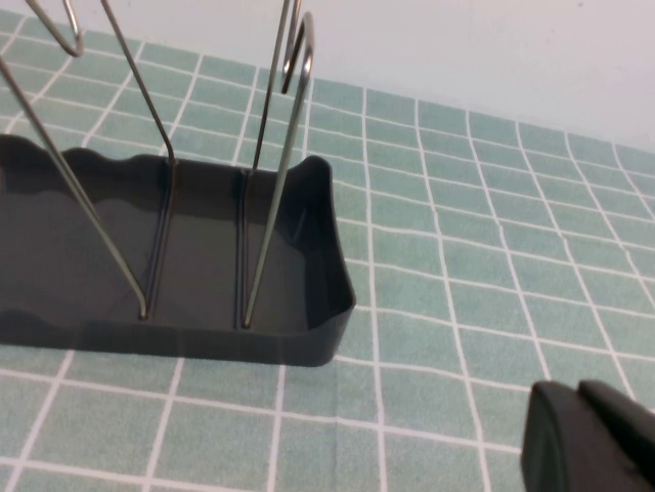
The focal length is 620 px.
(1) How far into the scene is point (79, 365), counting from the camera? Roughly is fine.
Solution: 11 in.
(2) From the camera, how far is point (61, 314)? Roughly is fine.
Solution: 12 in.
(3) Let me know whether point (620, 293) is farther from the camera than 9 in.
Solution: Yes.
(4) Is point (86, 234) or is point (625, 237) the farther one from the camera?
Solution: Point (625, 237).
